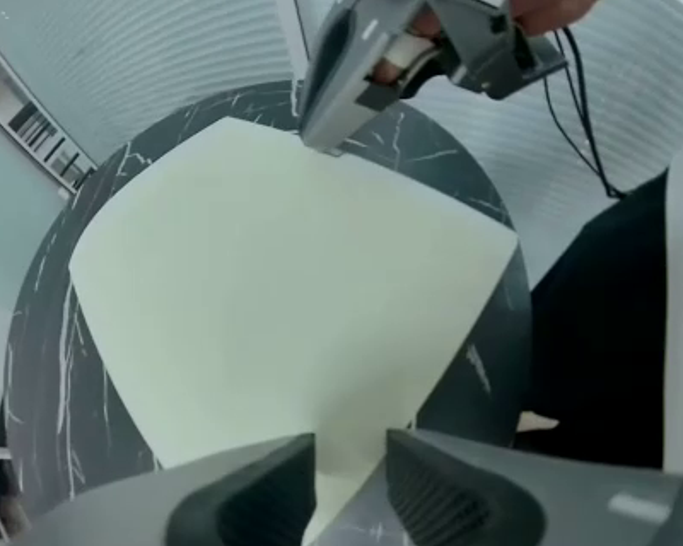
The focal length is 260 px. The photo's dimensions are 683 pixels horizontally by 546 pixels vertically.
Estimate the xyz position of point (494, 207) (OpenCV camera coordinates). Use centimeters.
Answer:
(14.7, -6.7, 22.9)

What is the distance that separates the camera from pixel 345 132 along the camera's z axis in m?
0.17

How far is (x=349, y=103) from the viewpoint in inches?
5.69

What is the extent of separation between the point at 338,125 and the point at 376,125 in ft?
0.56

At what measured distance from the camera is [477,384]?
0.509 feet

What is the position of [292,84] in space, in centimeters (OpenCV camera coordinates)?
(-8.5, -34.1, 41.5)

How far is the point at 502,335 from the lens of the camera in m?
0.17

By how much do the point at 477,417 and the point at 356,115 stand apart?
8.39 inches

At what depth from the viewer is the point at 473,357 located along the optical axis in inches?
6.44

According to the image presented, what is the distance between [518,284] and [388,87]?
169 mm

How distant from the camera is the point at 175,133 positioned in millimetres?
402

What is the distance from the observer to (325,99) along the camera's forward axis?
0.500 ft

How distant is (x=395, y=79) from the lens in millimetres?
131

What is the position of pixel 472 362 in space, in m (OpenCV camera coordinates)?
(0.092, 0.061, 0.162)

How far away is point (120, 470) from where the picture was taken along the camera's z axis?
0.457ft
